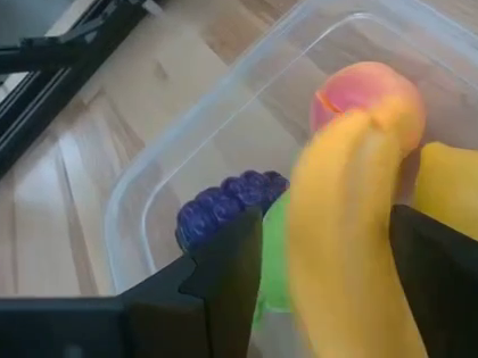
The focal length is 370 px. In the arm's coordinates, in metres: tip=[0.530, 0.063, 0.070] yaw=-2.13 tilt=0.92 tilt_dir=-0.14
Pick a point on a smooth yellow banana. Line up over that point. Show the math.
Smooth yellow banana: pixel (353, 232)
Going straight down, the gripper lands at: (327, 218)
Gap right in the picture ≈ 0.006 m
Gap up in the picture ≈ -0.003 m
Picture right, in the arm's axes = (cos(yaw), sin(yaw)) = (cos(-2.13), sin(-2.13)) = (-0.531, -0.848)
Picture up, in the arm's axes = (-sin(yaw), cos(yaw)) = (0.848, -0.531)
Move = gap right × picture right + gap up × picture up = 0.006 × (-0.531, -0.848) + (-0.003) × (0.848, -0.531) = (-0.006, -0.003) m
New position = tip + move = (0.530, 0.063) + (-0.006, -0.003) = (0.524, 0.060) m
Distance to move = √((-0.006)² + (-0.003)²) = 0.007 m
Lined up to begin with (within 0.02 m)? 0.007 < 0.02, so yes
